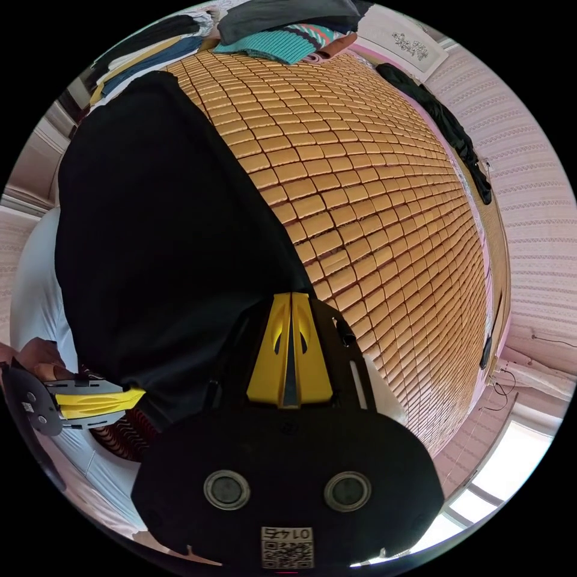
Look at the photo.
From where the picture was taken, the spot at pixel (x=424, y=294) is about 26.8 cm away.
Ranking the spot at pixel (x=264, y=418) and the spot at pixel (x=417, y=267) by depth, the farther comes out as the spot at pixel (x=417, y=267).
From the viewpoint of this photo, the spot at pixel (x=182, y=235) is 15.6 cm away.
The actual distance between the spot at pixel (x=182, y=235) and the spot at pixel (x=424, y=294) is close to 40.1 cm.
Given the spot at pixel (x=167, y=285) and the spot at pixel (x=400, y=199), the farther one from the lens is the spot at pixel (x=400, y=199).
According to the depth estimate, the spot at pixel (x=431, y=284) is 27.2 cm from the camera.
